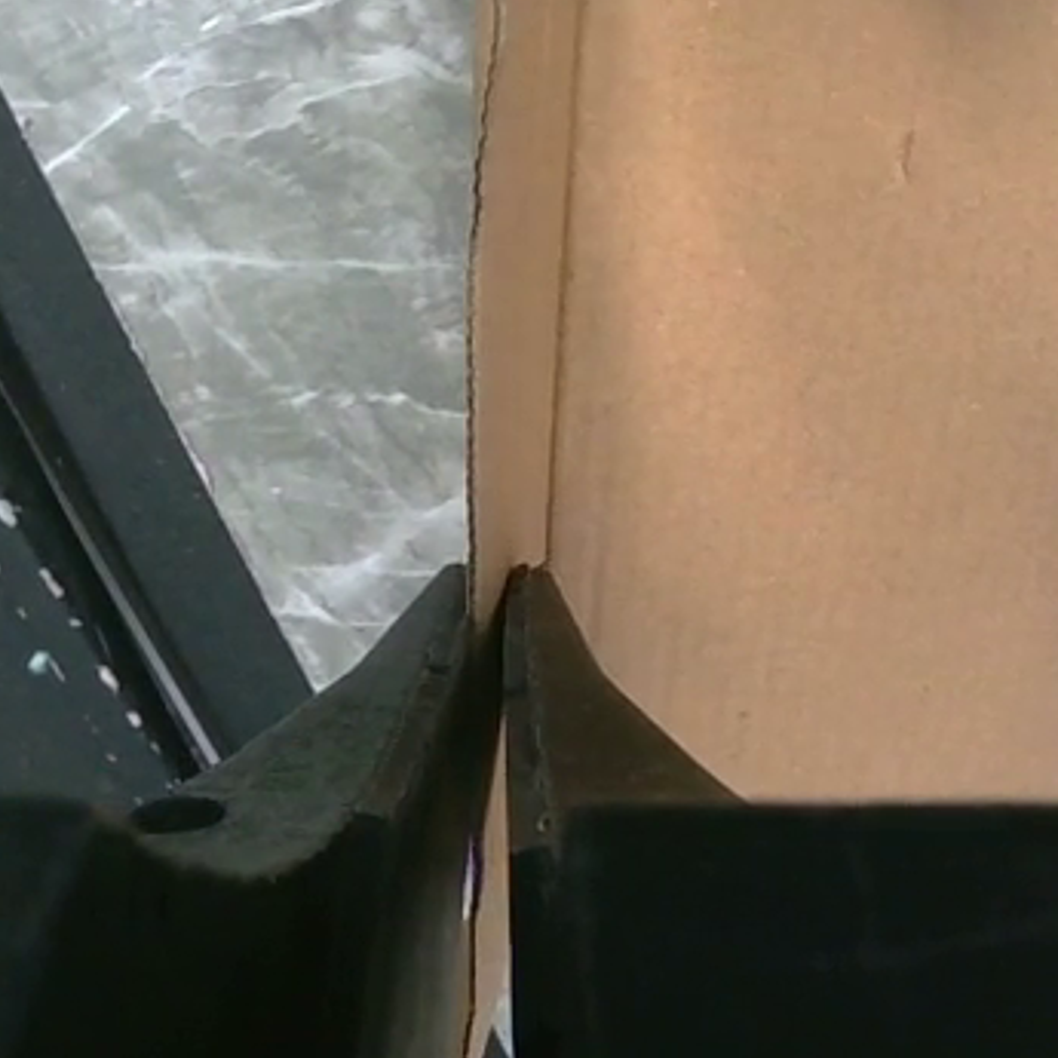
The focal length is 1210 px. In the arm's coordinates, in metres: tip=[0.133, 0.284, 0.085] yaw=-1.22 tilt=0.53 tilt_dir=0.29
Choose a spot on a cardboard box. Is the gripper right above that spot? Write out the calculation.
Cardboard box: at (875, 47)
Where the gripper would land: (496, 409)
Gap right in the picture ≈ 0.057 m
Gap up in the picture ≈ 0.063 m
Picture right, in the arm's axes = (cos(yaw), sin(yaw)) = (cos(-1.22), sin(-1.22)) = (0.344, -0.939)
Picture up, in the arm's axes = (-sin(yaw), cos(yaw)) = (0.939, 0.344)
Move = gap right · picture right + gap up · picture up = 0.057 · (0.344, -0.939) + 0.063 · (0.939, 0.344) = (0.079, -0.032) m
Goal = tip + move = (0.133, 0.284) + (0.079, -0.032) = (0.212, 0.252) m
Distance to move = √(0.079² + (-0.032)²) = 0.085 m
Lined up (within 0.02 m)? 0.085 ≥ 0.02, so no
